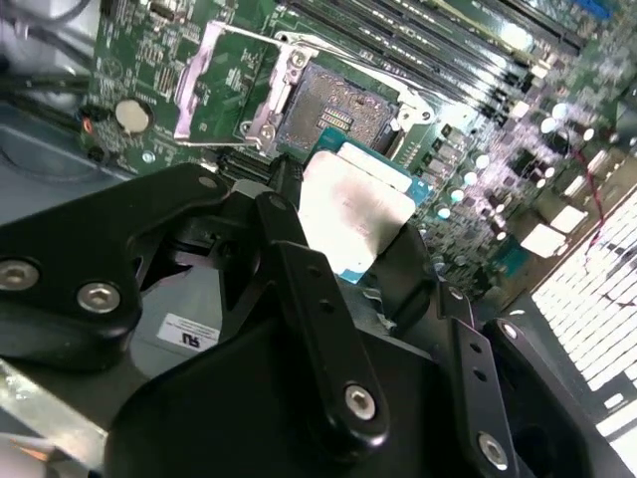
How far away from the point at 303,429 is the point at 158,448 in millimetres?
22

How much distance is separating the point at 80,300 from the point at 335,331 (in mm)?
44

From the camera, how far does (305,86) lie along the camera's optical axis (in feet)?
0.751

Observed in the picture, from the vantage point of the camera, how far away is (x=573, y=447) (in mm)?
84

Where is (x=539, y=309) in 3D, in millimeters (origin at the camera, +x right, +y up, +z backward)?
(142, -47, -249)

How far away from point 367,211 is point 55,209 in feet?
0.341

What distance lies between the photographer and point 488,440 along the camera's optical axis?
0.069 m

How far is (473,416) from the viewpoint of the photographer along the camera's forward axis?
0.074 metres

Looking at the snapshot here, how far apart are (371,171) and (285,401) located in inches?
3.84

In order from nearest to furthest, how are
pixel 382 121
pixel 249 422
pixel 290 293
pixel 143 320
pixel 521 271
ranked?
pixel 249 422 < pixel 290 293 < pixel 143 320 < pixel 382 121 < pixel 521 271

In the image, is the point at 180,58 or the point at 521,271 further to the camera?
the point at 521,271

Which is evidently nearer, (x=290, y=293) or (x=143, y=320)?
(x=290, y=293)

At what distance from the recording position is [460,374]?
0.274 ft

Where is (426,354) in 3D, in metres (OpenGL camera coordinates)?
(0.027, -0.029, -0.098)

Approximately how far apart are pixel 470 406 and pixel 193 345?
5.53 inches

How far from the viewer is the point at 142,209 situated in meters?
0.086

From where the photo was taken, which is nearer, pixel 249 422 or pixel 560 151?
pixel 249 422

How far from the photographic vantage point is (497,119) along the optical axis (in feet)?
0.748

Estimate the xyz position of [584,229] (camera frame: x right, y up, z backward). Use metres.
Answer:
(0.164, 0.004, -0.239)

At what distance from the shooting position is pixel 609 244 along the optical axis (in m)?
0.220

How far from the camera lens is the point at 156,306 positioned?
19.1 cm

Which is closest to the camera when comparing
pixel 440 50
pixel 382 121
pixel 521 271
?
pixel 440 50

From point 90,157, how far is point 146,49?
0.260 feet
